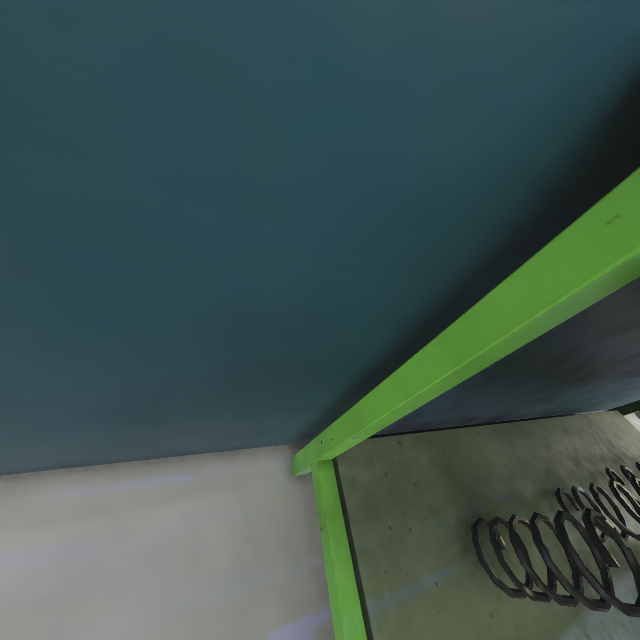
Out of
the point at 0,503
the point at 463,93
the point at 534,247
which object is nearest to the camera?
the point at 463,93

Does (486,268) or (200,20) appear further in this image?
(486,268)

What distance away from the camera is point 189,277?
188 mm

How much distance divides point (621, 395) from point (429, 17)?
200.6cm

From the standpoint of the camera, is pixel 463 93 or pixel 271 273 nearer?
pixel 463 93

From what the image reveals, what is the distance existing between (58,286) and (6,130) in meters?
0.103

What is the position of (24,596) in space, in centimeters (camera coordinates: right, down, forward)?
(-47.3, 44.2, 36.4)

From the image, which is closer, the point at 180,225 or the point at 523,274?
the point at 180,225

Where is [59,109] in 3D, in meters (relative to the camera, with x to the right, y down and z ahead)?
(-0.123, -0.100, 0.108)

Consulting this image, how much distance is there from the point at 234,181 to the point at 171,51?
0.178 ft

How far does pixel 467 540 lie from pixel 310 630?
37.6 centimetres

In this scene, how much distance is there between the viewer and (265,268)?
196mm

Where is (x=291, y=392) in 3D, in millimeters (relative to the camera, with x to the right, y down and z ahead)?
(-50, 126, 397)

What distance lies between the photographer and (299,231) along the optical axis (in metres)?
0.176

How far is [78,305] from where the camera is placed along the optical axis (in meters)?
0.189

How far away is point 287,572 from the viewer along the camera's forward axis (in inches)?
19.51

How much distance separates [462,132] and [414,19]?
0.212 feet

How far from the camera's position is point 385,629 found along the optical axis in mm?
371

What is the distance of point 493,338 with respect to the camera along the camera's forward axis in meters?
0.214

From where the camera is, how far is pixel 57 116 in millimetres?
109

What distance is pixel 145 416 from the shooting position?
0.361 metres

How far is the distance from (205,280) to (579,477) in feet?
4.300

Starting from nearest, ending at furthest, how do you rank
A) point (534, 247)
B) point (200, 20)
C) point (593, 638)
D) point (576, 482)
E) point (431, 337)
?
point (200, 20), point (534, 247), point (431, 337), point (593, 638), point (576, 482)
